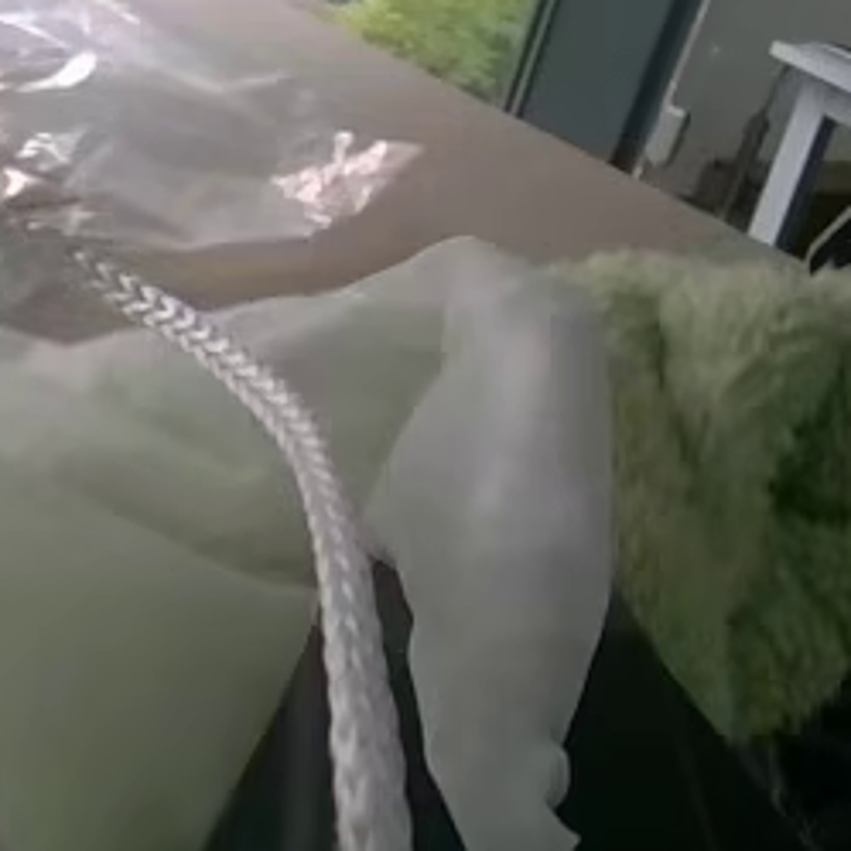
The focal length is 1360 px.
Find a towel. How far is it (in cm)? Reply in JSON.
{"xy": [791, 483], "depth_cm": 10.8}
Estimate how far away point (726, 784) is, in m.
0.067
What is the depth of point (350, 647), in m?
0.068
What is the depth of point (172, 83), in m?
0.458
